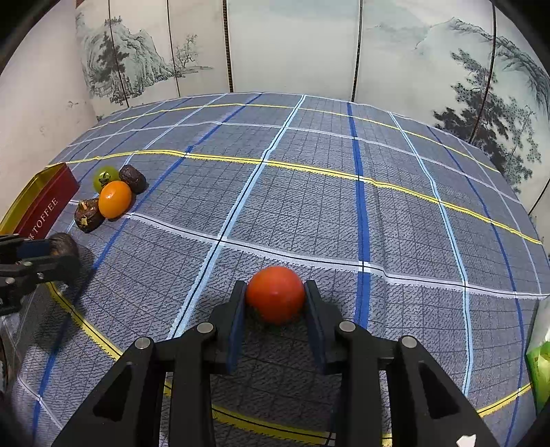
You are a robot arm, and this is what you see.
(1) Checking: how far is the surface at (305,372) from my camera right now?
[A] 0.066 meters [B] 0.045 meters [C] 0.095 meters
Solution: C
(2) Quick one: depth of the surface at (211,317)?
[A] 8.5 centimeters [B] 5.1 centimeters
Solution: A
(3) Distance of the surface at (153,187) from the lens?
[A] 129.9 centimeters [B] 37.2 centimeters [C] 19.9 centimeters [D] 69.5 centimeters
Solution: C
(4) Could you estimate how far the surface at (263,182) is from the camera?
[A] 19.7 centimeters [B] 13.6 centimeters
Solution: A
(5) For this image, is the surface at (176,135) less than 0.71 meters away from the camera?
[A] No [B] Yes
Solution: B
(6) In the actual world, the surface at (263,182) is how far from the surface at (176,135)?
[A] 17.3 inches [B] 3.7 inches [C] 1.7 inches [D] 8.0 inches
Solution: D
